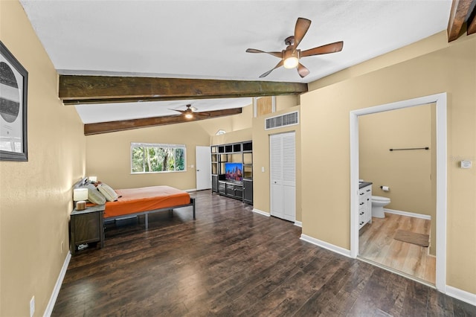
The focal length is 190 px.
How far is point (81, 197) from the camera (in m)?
3.223
